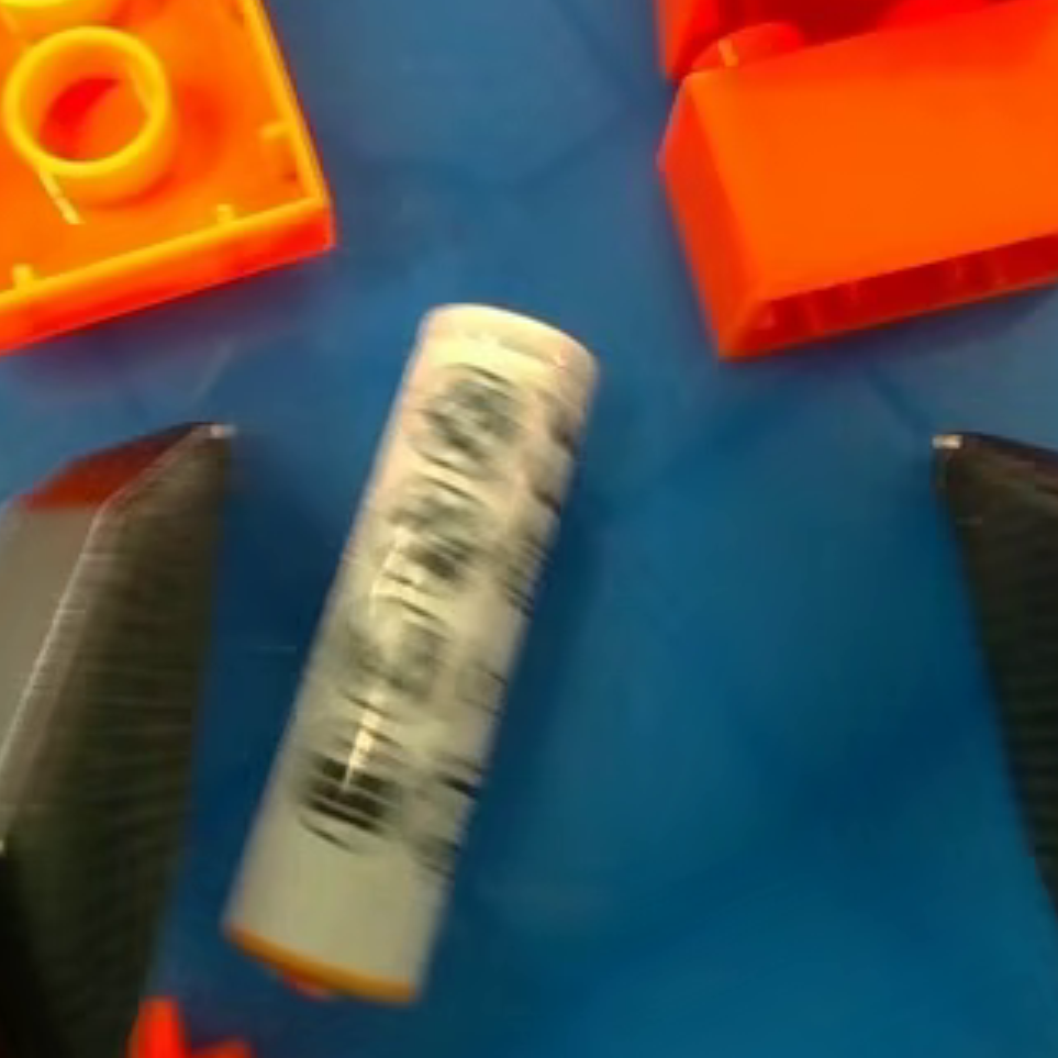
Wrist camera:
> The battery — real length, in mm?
approx. 49 mm
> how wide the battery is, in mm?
approx. 14 mm
